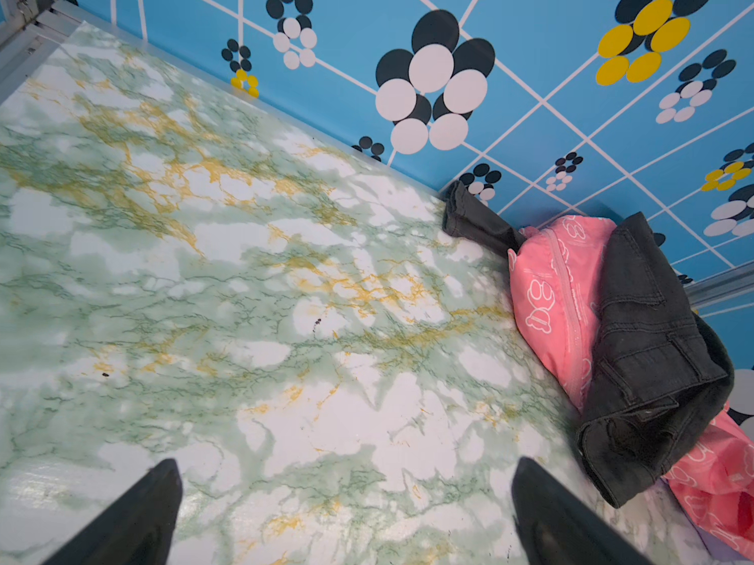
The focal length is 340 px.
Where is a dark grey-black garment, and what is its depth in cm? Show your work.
Position in the image: (662, 379)
Opposite edges: (592, 355), (733, 375)
Span in pixels = sqrt((733 - 592)^2 + (375 - 355)^2) = 142 px
True span ≈ 18.0 cm
Distance from the camera = focal length * true span / span in pixels = 340 * 18.0 / 142 = 43.1 cm
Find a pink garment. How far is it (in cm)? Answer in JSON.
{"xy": [736, 497], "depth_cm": 43.3}
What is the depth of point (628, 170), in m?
0.527
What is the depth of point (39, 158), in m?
0.294
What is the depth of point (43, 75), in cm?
32.7
